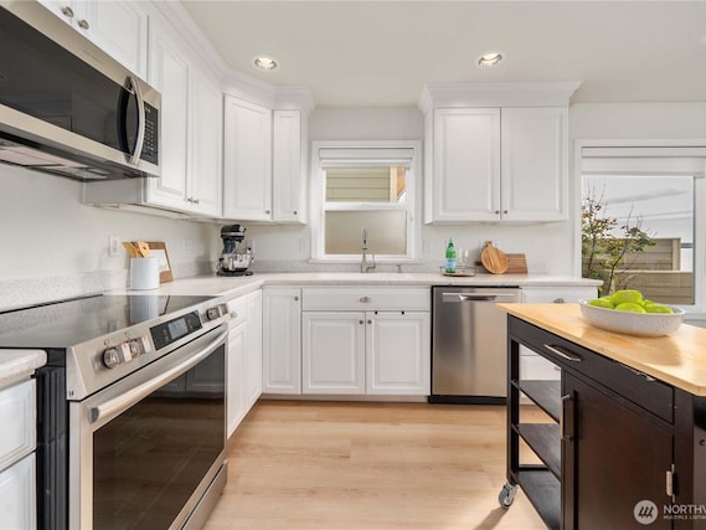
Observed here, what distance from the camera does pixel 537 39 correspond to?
7.11 feet

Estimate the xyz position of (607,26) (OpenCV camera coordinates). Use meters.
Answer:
(1.46, -1.37, 2.06)

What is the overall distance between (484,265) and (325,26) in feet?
6.95

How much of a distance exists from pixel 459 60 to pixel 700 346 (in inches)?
85.5

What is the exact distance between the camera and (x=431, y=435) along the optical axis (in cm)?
217

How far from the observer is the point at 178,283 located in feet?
7.19

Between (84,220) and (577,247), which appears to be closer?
(84,220)

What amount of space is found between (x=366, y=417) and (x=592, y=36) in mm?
2760

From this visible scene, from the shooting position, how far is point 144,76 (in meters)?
1.66

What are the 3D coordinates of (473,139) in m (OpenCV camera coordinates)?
(0.94, -0.98, 2.81)

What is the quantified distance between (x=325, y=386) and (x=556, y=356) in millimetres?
1707

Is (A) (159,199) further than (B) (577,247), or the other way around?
(B) (577,247)

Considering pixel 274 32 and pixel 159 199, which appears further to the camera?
pixel 274 32

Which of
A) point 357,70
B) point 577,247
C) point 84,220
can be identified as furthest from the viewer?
point 577,247

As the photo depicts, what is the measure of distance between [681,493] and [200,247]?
2.94 meters

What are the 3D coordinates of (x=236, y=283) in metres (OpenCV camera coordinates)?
(-0.72, 0.11, 2.19)

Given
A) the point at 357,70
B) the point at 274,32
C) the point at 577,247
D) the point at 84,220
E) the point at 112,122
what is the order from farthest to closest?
the point at 577,247, the point at 357,70, the point at 274,32, the point at 84,220, the point at 112,122

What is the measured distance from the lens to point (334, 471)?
1.81 metres

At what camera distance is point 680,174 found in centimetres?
311

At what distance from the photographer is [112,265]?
6.14 feet

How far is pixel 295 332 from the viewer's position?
2541 millimetres

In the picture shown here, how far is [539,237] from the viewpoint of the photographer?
312cm

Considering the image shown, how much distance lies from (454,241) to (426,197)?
465mm
